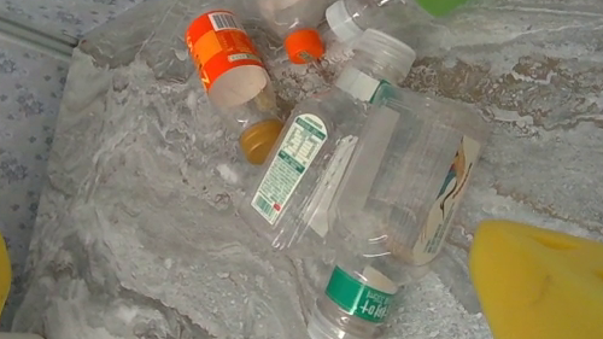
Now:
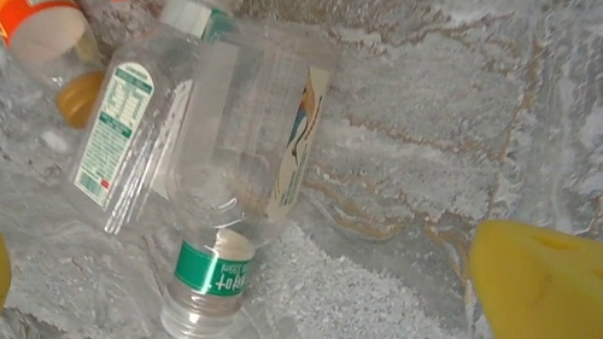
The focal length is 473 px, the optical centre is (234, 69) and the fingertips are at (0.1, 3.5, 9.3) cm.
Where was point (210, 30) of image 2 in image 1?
[379, 96]
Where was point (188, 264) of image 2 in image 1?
[339, 286]
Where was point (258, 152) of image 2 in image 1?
[407, 206]
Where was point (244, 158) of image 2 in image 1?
[394, 210]
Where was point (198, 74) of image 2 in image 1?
[364, 131]
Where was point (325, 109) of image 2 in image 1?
[473, 176]
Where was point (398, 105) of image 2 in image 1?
[546, 182]
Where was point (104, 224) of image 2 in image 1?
[272, 240]
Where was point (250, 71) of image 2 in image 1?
[407, 135]
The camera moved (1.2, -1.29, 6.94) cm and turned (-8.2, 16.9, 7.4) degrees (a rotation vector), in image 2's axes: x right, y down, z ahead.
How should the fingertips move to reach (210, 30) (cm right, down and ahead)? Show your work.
Match in image 1: (379, 96)
Lens distortion: small
Without the rotation = (379, 96) rotated by (8.2, -16.9, -7.4) degrees = (233, 19)
Disparity in x = 233 - 210 = 23 px
Pixels from centre = 233 - 234 = -1 px
Depth = (focal length · move right - pixels from centre · move ahead) / disparity = (473 · 1.2 - (-1) · 6.94) / 23 = (567.6 - (-6.94)) / 23 = 574.54 / 23 = 25.0 cm
Right of the camera = (x - centre x) · depth / focal length = (210 - 234) · 25.0 / 473 = -1.3 cm
Down from the camera = (y - centre y) · depth / focal length = (30 - 69) · 25.0 / 473 = -2.1 cm
From the fingertips = (right, down, depth) - fingertips = (-1.3, -2.1, 25.0) - (0.1, 3.5, 9.3) = (-1.4, -5.6, 15.7) cm
Between the fingers? no
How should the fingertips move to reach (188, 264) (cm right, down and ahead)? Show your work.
Match in image 1: (339, 286)
Lens distortion: small
Without the rotation = (339, 286) rotated by (8.2, -16.9, -7.4) degrees = (217, 199)
Disparity in y = 199 - 264 = -65 px
Pixels from centre = 199 - 69 = 130 px
Depth = (focal length · move down - pixels from centre · move ahead) / disparity = (473 · (-1.29) - 130 · 6.94) / (-65) = (-610.17 - 902.2) / (-65) = -1512.37 / (-65) = 23.3 cm
Right of the camera = (x - centre x) · depth / focal length = (188 - 234) · 23.3 / 473 = -2.3 cm
Down from the camera = (y - centre y) · depth / focal length = (264 - 69) · 23.3 / 473 = 9.6 cm
From the fingertips = (right, down, depth) - fingertips = (-2.3, 9.6, 23.3) - (0.1, 3.5, 9.3) = (-2.4, 6.1, 14.0) cm
Between the fingers? no
